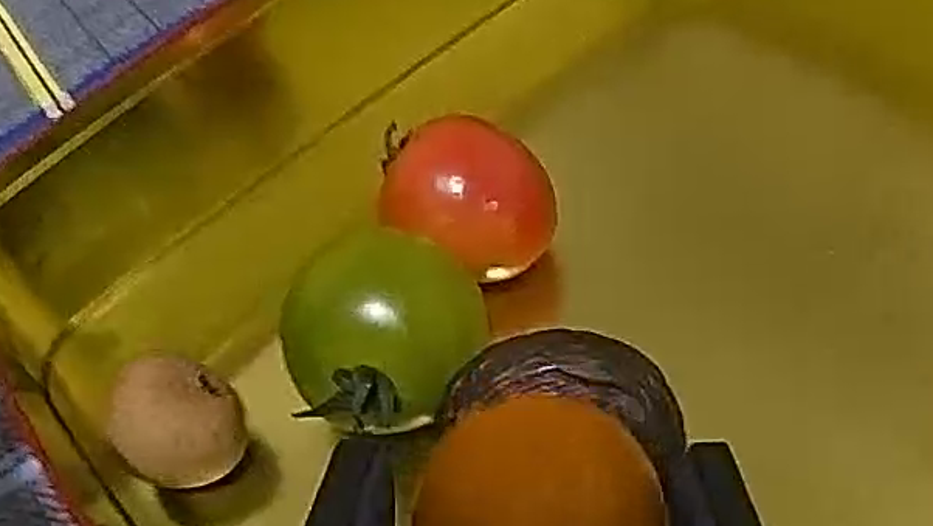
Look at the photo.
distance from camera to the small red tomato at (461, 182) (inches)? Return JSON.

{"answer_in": 6.9}

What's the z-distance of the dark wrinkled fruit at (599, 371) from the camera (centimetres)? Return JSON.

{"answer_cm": 14.5}

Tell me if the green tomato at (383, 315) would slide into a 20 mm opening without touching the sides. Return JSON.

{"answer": false}

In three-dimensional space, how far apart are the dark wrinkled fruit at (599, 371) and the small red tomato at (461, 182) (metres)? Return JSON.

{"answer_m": 0.049}

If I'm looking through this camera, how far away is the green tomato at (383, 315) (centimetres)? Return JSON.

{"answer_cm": 15.3}

